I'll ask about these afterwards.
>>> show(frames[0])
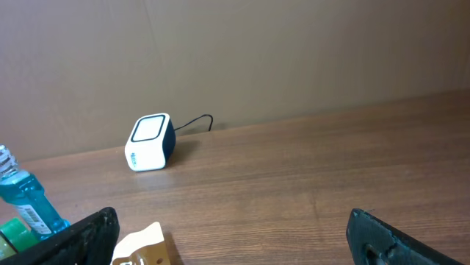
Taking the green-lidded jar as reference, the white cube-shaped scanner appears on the right side in the photo.
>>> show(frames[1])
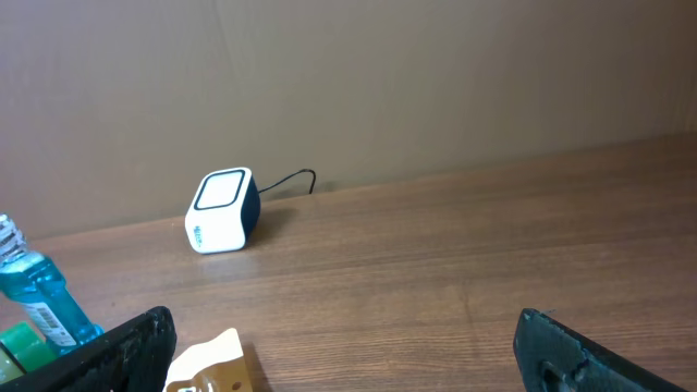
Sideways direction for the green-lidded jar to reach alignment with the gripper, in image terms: right.
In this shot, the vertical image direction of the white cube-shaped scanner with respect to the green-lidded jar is up.
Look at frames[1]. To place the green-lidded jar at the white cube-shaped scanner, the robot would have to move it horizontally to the right in the image.
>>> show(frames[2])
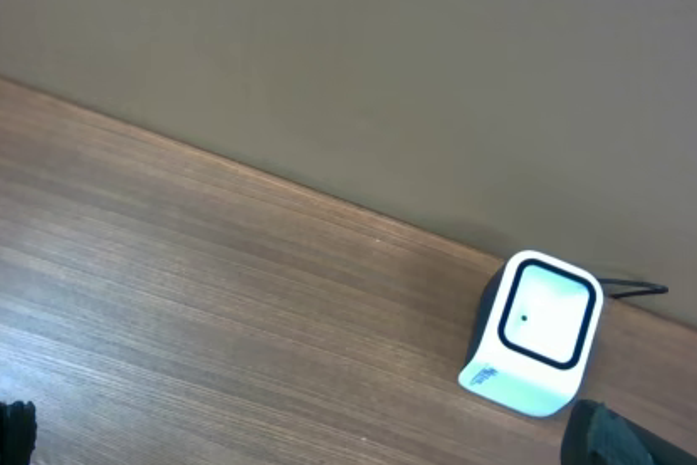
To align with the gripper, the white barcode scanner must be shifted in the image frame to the left.
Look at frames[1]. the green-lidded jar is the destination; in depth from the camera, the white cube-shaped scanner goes closer
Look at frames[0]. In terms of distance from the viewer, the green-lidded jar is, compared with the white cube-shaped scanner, closer.
